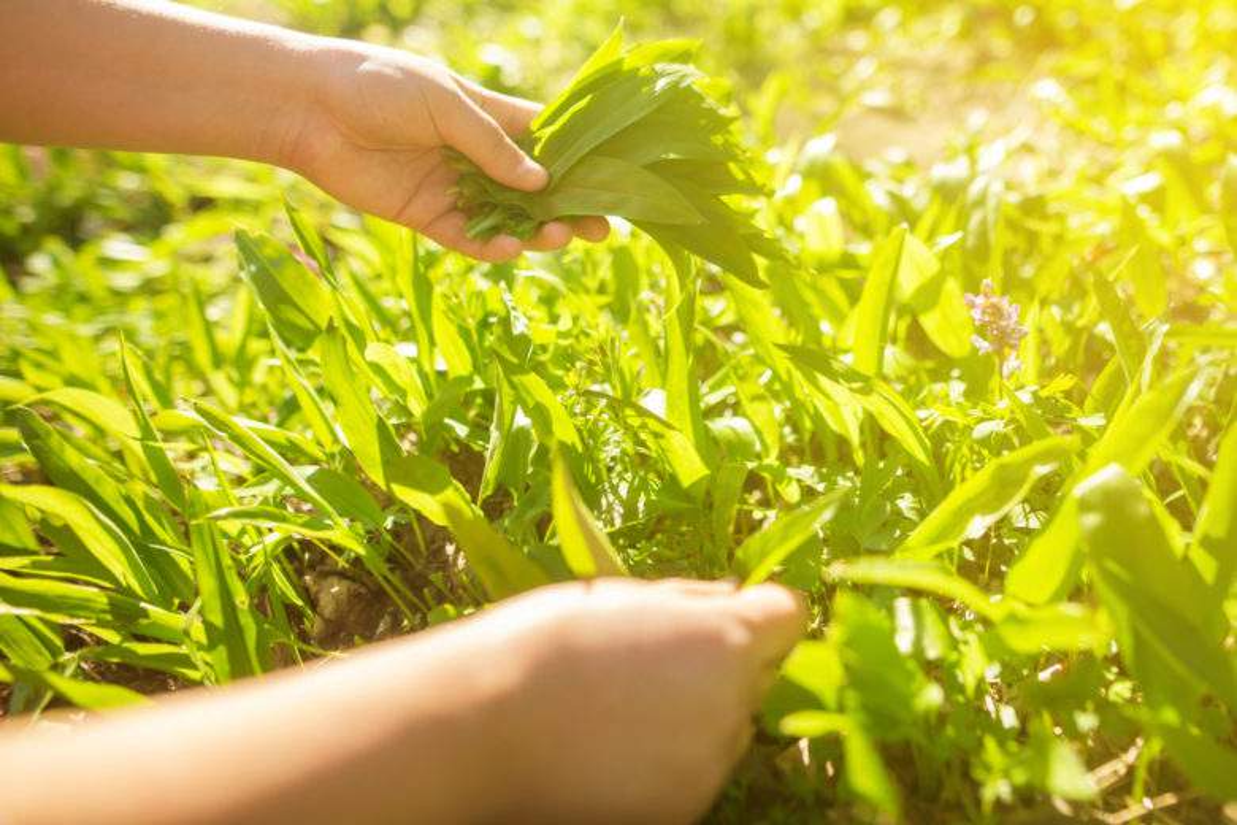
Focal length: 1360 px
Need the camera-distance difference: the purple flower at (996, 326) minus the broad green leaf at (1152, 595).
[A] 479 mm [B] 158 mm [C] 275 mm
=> [B] 158 mm
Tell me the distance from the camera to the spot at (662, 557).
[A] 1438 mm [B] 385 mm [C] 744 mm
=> [C] 744 mm
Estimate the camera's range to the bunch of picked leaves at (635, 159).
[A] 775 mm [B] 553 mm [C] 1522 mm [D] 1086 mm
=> [A] 775 mm
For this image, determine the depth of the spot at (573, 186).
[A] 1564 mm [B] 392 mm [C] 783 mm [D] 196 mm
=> [C] 783 mm
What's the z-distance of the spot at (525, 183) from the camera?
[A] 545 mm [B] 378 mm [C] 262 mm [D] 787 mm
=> [D] 787 mm
